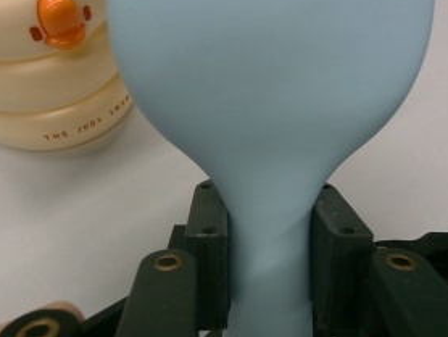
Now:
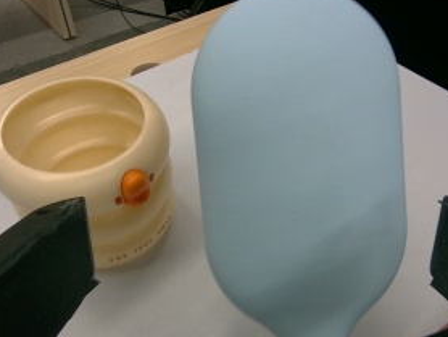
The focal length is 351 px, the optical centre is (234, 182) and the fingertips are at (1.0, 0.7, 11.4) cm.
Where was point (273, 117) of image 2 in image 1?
out of view
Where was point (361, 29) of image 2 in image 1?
out of view
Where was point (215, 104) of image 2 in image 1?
out of view
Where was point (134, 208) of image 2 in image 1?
[69, 62]
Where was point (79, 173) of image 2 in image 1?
out of view
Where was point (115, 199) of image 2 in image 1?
[30, 28]
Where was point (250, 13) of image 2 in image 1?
out of view
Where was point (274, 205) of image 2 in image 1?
out of view
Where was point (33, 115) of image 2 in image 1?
out of view
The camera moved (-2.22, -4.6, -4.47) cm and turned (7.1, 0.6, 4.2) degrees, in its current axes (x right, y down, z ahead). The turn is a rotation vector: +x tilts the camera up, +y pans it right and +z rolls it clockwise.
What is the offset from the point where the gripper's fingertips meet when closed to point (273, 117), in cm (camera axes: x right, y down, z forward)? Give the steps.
Same point in image 1: out of view, so can't triangulate
Depth ≈ 11.3 cm
Right of the camera = (x - centre x) * depth / focal length = (273 - 234) * 11.3 / 351 = 1.3 cm
Down from the camera = (y - centre y) * depth / focal length = (117 - 182) * 11.3 / 351 = -2.1 cm
From the fingertips = (right, down, depth) - fingertips = (1.3, -2.1, 11.3) - (1.0, 0.7, 11.4) = (0.3, -2.8, -0.1) cm
Is that point where the fingertips would close? no
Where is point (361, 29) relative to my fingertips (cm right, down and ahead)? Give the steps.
Same point in image 1: out of view, so can't triangulate
Depth ≈ 11.9 cm
Right of the camera = (x - centre x) * depth / focal length = (361 - 234) * 11.9 / 351 = 4.3 cm
Down from the camera = (y - centre y) * depth / focal length = (29 - 182) * 11.9 / 351 = -5.2 cm
From the fingertips = (right, down, depth) - fingertips = (4.3, -5.2, 11.9) - (1.0, 0.7, 11.4) = (3.3, -5.9, 0.5) cm
Is that point where the fingertips would close? no
